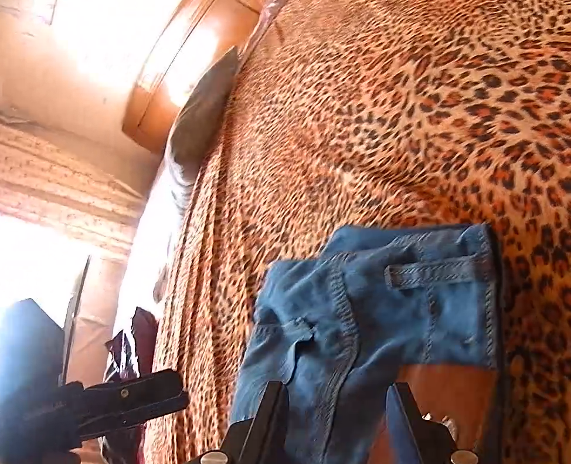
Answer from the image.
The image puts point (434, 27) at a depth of 0.323 metres.
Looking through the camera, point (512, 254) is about 0.180 metres away.
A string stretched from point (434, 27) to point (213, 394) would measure 0.501 metres.
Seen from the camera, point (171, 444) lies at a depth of 0.485 metres.
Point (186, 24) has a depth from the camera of 1.668 metres.
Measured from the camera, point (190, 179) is 0.874 metres away.
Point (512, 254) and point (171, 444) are 0.549 metres apart.
